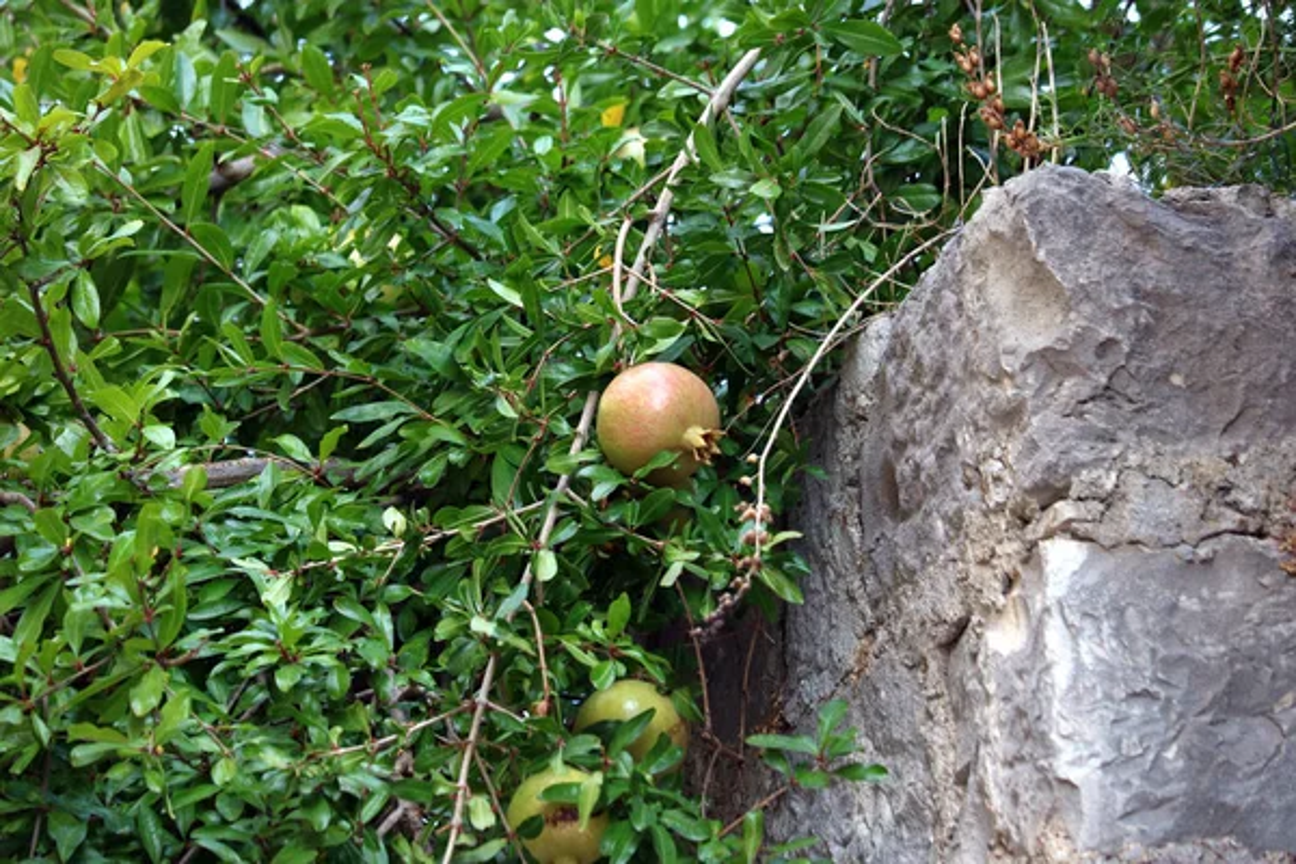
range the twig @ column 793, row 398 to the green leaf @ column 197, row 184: 0.50 m.
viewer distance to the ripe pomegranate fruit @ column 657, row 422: 1.45 m.
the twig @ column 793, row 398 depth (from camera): 1.50 m.
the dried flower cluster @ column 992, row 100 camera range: 1.47 m.
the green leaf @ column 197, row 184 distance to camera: 1.70 m.
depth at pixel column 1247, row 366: 1.28 m.
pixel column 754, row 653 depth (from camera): 1.61 m.
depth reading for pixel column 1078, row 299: 1.28 m.
